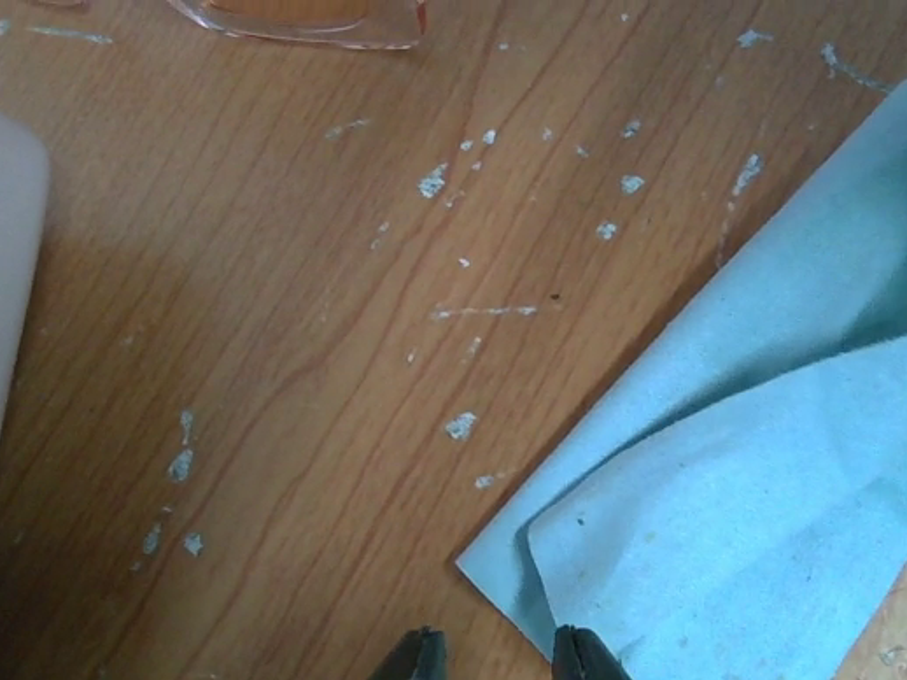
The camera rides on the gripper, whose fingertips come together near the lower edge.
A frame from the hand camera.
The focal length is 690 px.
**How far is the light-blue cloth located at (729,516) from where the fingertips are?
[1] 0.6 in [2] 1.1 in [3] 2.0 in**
3

